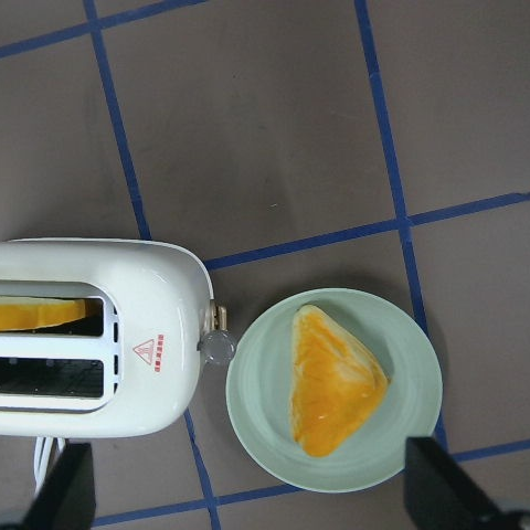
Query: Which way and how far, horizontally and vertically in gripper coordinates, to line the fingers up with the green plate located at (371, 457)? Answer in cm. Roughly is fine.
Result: 15 to the right, then 17 down
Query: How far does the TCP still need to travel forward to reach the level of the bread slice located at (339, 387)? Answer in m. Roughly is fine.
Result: 0.28
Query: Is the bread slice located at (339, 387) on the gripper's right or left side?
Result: right
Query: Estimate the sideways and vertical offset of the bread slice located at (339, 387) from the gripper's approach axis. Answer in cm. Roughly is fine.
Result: 10 to the right, then 8 down
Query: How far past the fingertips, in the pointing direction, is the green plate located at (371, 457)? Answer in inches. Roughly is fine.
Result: 13
